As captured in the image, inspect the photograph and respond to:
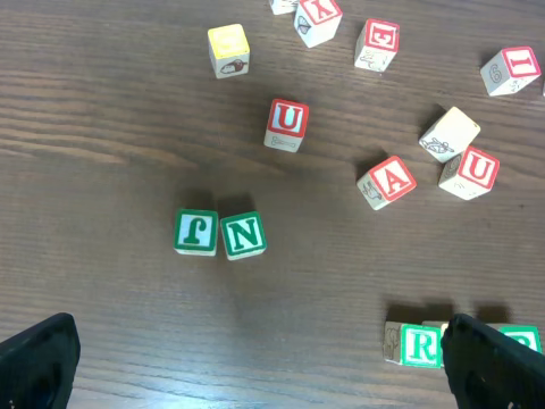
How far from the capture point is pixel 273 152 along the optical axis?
0.32 meters

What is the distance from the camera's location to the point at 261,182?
0.32 metres

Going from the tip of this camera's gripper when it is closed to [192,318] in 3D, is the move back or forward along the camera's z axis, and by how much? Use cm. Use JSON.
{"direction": "forward", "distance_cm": 18.7}

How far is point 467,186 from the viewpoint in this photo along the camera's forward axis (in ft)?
1.02

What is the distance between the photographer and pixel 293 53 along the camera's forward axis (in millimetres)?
349

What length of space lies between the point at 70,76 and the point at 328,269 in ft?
0.92

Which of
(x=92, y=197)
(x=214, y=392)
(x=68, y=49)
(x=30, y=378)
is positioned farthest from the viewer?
(x=68, y=49)

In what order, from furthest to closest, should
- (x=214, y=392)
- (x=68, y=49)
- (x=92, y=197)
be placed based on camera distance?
1. (x=68, y=49)
2. (x=92, y=197)
3. (x=214, y=392)

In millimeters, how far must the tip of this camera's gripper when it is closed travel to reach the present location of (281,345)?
204

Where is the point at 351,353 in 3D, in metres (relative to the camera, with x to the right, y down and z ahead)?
(0.061, 0.116, 0.289)

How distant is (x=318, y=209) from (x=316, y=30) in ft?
0.53

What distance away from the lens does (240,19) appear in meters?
0.35

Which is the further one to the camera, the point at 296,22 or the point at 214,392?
the point at 296,22

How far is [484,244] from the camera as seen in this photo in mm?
323

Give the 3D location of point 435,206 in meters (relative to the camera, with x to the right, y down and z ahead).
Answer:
(0.142, 0.002, 0.327)

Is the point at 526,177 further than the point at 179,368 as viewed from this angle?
Yes

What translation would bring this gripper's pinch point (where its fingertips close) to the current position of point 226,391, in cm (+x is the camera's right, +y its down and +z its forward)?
(-2.9, 10.5, 17.8)

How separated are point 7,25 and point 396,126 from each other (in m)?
0.37

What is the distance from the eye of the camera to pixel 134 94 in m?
0.32

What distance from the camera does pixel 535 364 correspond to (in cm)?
6.9

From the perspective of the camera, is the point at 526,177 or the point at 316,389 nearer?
the point at 316,389

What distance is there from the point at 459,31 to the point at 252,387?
385 mm

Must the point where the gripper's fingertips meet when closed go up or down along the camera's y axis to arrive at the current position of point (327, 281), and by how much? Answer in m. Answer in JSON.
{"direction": "down", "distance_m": 0.028}

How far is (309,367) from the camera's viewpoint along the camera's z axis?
0.930ft

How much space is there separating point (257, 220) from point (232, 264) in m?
0.05

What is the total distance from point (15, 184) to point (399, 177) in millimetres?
311

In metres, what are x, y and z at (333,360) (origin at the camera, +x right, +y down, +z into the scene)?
(0.047, 0.121, 0.287)
